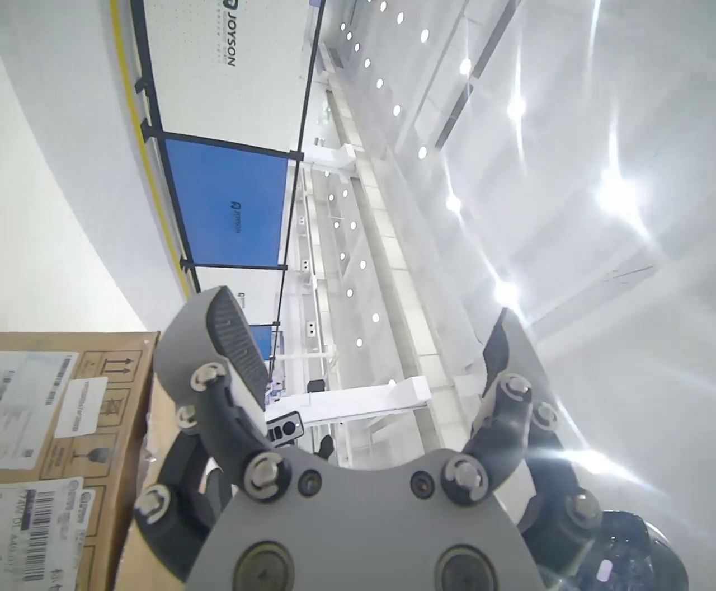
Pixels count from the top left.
Between the cardboard box at <85, 414> and the point at <612, 114>, the distance is 4.28 m.
Between the ceiling lights at <609, 185> and the point at <458, 15>, the distance is 3.68 m.
Between the point at <637, 206> and the point at <179, 134>, the distance is 4.35 m.
Between the point at <627, 525> and the point at <148, 188>, the distance is 3.00 m.
